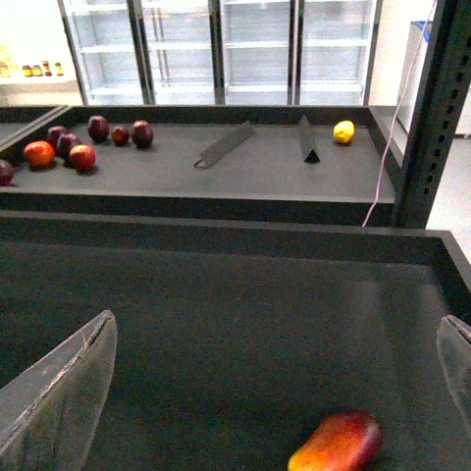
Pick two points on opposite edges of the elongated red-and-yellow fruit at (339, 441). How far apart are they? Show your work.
Real size ≈ 8.6 cm
Edges: (306, 441), (382, 441)
Size in the image = 382 - 306 = 76 px
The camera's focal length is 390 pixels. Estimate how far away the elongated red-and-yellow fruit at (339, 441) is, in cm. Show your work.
Distance = focal length * real size / size in the image = 390 * 8.6 / 76 = 44.1 cm
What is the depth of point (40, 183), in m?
1.119
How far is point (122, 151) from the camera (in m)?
1.315
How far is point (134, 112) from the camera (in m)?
1.557
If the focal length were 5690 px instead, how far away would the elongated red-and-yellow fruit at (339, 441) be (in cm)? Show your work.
Distance = focal length * real size / size in the image = 5690 * 8.6 / 76 = 643.9 cm
